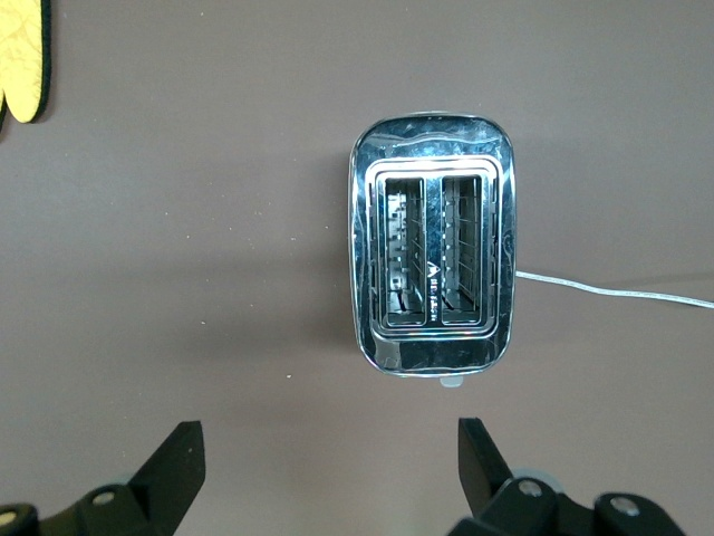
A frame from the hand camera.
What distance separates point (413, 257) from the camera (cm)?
I'd say 46.0 cm.
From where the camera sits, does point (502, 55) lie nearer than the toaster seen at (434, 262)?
Nope.
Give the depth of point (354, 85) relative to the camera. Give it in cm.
It's roughly 55.1 cm from the lens.
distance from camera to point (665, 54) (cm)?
Its depth is about 53.2 cm.
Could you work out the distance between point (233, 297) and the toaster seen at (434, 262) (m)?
About 0.319 m apart.
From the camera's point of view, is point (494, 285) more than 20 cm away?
Yep.
